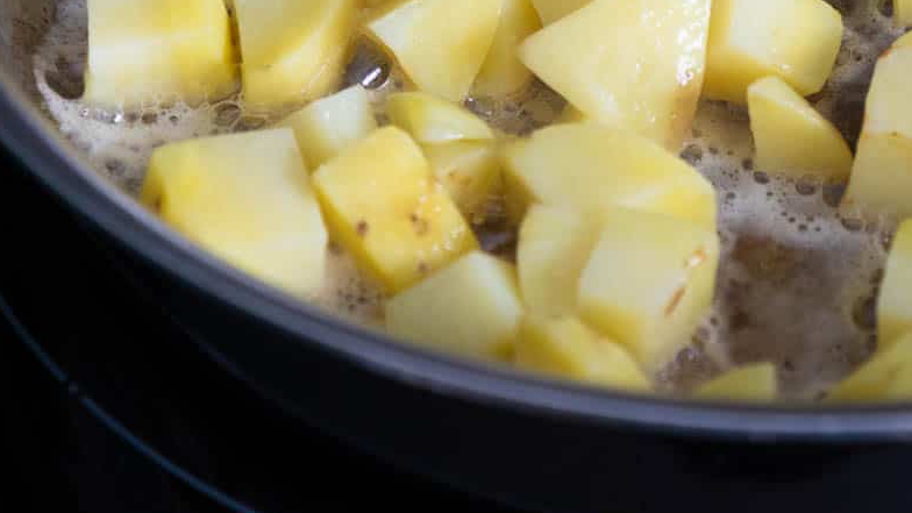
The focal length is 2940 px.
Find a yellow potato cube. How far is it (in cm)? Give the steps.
Pixel: (604, 172)
Opposite edges: (505, 158), (717, 192)
Size in pixels = sqrt((717 - 505)**2 + (192 - 158)**2) = 215 px
Real size ~ 3.3 cm
Depth = focal length * real size / size in pixels = 2940 * 3.3 / 215 = 45.1 cm
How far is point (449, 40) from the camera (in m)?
0.486
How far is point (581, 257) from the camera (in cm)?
44.3
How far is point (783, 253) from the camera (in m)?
0.468
